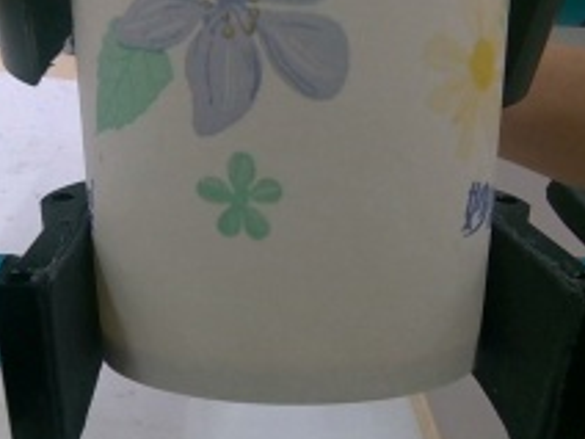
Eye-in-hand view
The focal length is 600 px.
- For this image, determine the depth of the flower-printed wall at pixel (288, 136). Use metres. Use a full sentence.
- The z-distance from the camera to the flower-printed wall at pixel (288, 136) is 0.066 m.
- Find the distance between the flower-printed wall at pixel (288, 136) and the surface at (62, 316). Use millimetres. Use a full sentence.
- Taking depth into account, the flower-printed wall at pixel (288, 136) and the surface at (62, 316) are 36 mm apart.
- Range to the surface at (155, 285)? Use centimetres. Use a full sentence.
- Seen from the camera, the surface at (155, 285) lies at a depth of 7.5 cm.
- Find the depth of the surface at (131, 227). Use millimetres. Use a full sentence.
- The depth of the surface at (131, 227) is 75 mm.
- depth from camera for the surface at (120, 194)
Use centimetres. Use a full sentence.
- The surface at (120, 194) sits 7.4 cm from the camera.
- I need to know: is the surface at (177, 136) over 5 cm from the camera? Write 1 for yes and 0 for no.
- 1
